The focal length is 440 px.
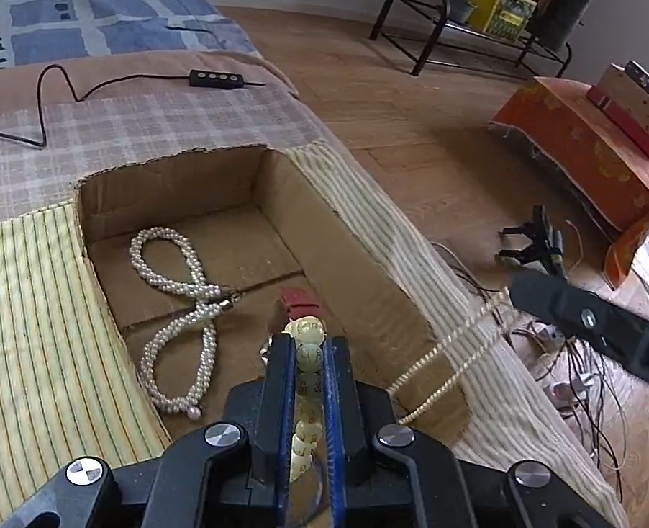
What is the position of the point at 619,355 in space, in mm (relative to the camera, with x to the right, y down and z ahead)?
(97, 31, 121)

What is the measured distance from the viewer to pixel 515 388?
36.3 centimetres

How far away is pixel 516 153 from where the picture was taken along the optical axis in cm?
155.9

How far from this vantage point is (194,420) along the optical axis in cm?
24.8

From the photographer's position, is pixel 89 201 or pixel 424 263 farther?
pixel 424 263

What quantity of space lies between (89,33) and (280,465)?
0.68 m

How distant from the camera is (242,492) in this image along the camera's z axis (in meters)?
0.07

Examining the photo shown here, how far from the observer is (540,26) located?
6.392 feet

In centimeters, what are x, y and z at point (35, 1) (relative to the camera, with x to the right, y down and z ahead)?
(-50.6, -45.5, 55.3)

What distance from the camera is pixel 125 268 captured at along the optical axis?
293 mm

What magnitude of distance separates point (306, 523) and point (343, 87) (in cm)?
135.5

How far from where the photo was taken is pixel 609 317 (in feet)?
0.43

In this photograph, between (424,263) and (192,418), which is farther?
(424,263)

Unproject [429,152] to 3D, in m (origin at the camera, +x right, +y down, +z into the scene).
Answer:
(0.320, -0.333, 1.283)

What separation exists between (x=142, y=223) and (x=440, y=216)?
88.2cm

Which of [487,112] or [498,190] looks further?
[487,112]

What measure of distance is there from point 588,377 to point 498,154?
3.097 ft

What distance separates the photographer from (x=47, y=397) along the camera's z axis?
222mm

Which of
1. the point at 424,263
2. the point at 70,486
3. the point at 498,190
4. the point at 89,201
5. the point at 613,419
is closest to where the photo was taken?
the point at 70,486

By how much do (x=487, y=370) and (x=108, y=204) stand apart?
0.33 m

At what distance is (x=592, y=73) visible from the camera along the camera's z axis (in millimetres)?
2328

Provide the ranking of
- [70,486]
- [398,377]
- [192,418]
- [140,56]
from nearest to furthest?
[70,486], [192,418], [398,377], [140,56]

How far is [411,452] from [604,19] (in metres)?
3.13
